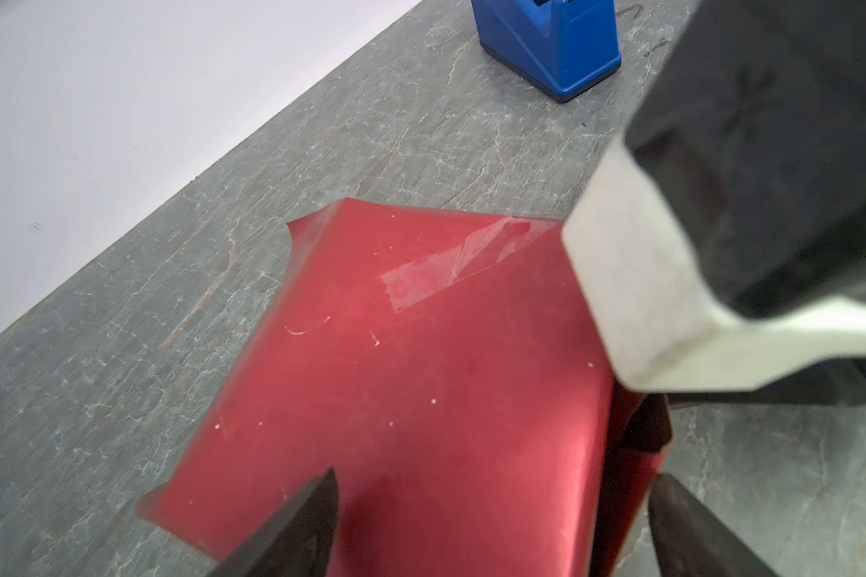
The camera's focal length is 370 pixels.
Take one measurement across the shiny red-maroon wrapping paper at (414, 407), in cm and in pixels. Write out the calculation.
True size ~ 14.9 cm
Edges: (260, 325), (632, 524)
Size in pixels = sqrt((632 - 260)**2 + (524 - 325)**2) = 422 px
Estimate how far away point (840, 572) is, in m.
0.128
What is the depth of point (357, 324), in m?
0.135
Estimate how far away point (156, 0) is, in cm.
35.4
